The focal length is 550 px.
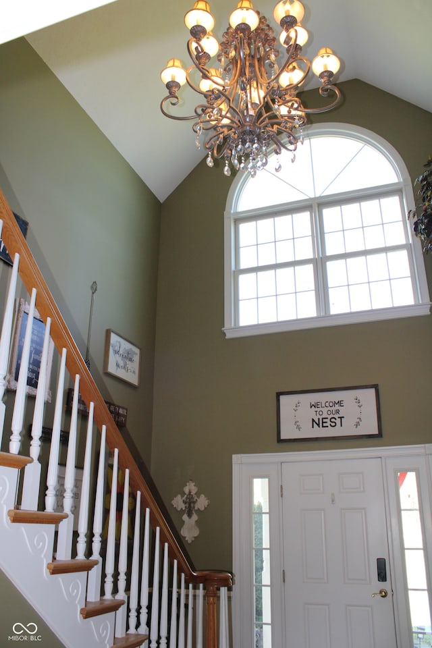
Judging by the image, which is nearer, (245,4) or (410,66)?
(245,4)

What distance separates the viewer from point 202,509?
534 centimetres

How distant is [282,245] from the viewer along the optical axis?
613cm

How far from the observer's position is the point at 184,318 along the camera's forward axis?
6160 millimetres

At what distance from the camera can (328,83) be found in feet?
11.8

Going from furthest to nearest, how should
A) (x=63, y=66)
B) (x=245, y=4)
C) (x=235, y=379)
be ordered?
1. (x=235, y=379)
2. (x=63, y=66)
3. (x=245, y=4)

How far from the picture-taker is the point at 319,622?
4.71 metres

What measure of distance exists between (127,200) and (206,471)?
9.75 feet

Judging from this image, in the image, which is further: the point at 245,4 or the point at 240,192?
the point at 240,192

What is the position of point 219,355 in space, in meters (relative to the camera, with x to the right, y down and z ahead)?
(0.04, 0.33, 5.83)

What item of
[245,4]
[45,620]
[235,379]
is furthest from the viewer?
[235,379]

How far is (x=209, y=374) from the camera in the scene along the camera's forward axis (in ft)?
19.0

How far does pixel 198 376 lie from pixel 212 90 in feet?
10.0

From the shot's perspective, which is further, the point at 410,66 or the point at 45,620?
the point at 410,66

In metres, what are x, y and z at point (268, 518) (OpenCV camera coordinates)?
(0.49, 1.83, 5.16)

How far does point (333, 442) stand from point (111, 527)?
2.78 m

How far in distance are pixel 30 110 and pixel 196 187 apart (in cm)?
258

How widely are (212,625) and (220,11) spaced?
5133 mm

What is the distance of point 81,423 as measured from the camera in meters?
4.50

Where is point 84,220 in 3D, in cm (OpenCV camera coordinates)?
(-121, -95, 504)

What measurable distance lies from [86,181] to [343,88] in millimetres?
3194

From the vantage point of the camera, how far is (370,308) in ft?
17.9

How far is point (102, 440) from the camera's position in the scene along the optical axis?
2920 millimetres
